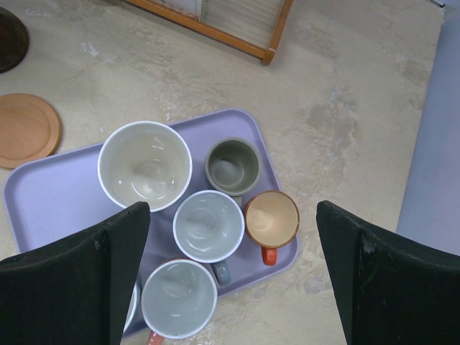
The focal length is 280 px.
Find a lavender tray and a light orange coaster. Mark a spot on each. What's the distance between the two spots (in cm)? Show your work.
Lavender tray: at (60, 183), depth ≈ 32.8 cm
Light orange coaster: at (31, 129), depth ≈ 32.7 cm
Gap in the image plane ≈ 7.3 cm
Depth gap = 32.8 − 32.7 = 0.1 cm
Total distance = √(gap in the image plane² + depth gap²) = √(7.3² + 0.1²) = 7.3 cm
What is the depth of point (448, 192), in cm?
40.1
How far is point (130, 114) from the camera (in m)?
0.359
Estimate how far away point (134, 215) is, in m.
0.127
